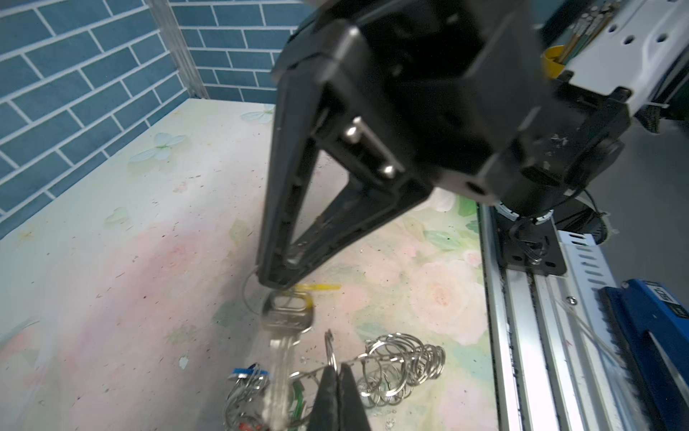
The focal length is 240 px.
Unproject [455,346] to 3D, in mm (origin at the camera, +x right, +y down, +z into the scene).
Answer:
(124, 107, 249)

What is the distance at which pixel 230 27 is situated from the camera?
0.56 metres

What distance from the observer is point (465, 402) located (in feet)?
0.72

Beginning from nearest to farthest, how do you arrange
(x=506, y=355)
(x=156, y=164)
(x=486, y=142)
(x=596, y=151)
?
(x=486, y=142) → (x=596, y=151) → (x=506, y=355) → (x=156, y=164)

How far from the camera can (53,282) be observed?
0.33 meters

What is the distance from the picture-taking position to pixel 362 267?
311mm

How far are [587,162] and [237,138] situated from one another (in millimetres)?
547

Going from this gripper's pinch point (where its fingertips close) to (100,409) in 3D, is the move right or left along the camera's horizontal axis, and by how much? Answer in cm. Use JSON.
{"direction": "left", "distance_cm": 22.9}

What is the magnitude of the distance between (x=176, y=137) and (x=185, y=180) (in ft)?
0.54

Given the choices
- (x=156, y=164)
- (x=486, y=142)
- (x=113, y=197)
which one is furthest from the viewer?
(x=156, y=164)

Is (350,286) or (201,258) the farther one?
(201,258)

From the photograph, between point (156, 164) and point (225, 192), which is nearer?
point (225, 192)

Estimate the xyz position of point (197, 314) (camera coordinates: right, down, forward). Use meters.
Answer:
(-0.163, 0.086, 0.287)

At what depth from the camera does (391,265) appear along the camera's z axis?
1.016 ft

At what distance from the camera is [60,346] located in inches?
10.78

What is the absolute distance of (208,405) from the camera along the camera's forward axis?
230 mm

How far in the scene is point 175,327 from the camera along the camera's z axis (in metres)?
0.28

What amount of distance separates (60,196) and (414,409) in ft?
2.23

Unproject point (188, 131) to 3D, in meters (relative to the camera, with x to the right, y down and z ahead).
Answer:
(-0.334, -0.221, 0.548)

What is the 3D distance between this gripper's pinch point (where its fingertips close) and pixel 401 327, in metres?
0.19

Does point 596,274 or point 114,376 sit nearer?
point 114,376

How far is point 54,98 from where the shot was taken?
0.43m

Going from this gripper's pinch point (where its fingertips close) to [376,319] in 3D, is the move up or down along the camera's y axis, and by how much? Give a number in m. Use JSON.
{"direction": "down", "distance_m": 0.036}

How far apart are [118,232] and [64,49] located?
34.8 cm

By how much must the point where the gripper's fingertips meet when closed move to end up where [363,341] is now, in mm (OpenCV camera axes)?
(31, 53, 163)

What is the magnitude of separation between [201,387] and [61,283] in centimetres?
26.7

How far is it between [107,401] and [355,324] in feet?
0.84
